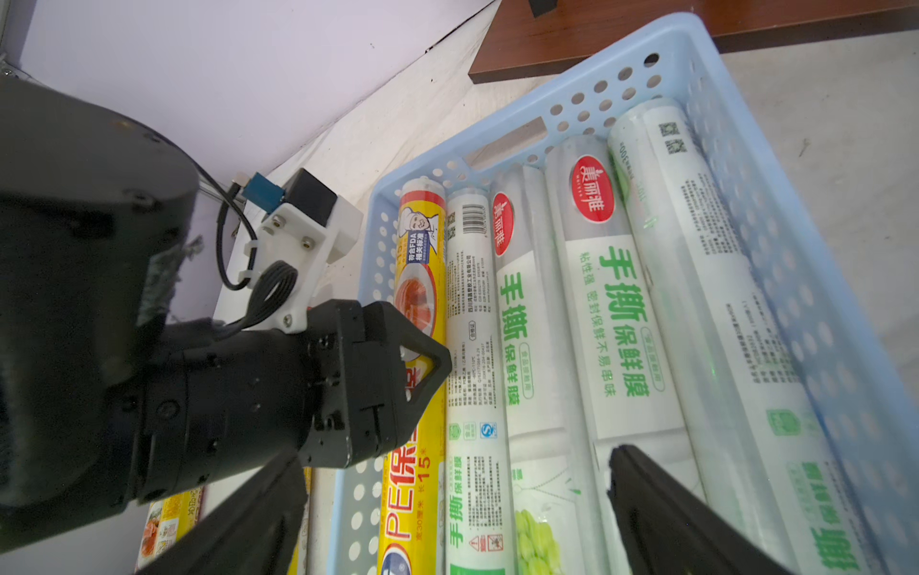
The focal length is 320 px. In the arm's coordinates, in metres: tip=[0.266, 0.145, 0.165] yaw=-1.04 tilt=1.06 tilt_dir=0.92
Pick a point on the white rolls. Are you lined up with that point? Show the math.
White rolls: pixel (611, 309)
Going straight down, the gripper lands at: (568, 463)
Gap right in the image ~ 0.037 m
Gap up in the image ~ 0.073 m
Image right, in the arm's axes = (cos(yaw), sin(yaw)) = (cos(-1.04), sin(-1.04)) = (0.506, -0.862)
Image up, in the arm's axes = (-sin(yaw), cos(yaw)) = (0.862, 0.506)
Move = gap right * image right + gap up * image up = 0.037 * (0.506, -0.862) + 0.073 * (0.862, 0.506) = (0.082, 0.005) m
Goal = tip + move = (0.266, 0.145) + (0.082, 0.005) = (0.348, 0.150) m
Length of the move = sqrt(0.082**2 + 0.005**2) = 0.082 m
Lined up (within 0.02 m)? 0.082 >= 0.02, so no
